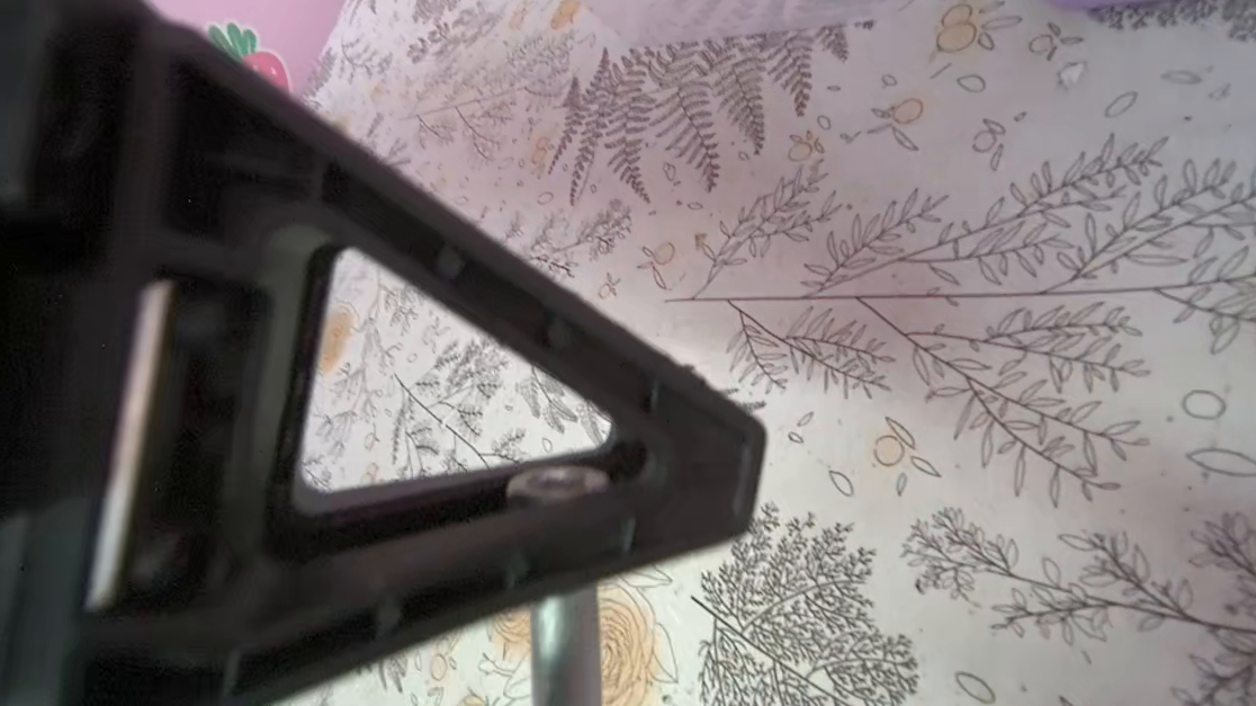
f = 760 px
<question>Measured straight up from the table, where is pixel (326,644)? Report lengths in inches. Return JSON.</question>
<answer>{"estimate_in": 5.4}</answer>
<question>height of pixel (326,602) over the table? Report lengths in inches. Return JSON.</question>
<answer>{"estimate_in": 5.5}</answer>
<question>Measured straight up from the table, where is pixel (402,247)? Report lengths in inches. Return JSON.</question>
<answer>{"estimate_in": 5.8}</answer>
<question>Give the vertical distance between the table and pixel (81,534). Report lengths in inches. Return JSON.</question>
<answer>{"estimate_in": 6.4}</answer>
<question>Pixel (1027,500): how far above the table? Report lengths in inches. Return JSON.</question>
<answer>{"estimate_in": 0.0}</answer>
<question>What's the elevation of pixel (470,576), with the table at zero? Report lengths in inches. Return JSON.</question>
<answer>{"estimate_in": 4.9}</answer>
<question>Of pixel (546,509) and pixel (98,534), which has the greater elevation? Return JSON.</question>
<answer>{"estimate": "pixel (98,534)"}</answer>
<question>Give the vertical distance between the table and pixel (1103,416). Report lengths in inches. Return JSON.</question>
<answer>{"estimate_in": 0.0}</answer>
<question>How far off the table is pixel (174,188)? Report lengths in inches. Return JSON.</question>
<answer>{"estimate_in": 6.7}</answer>
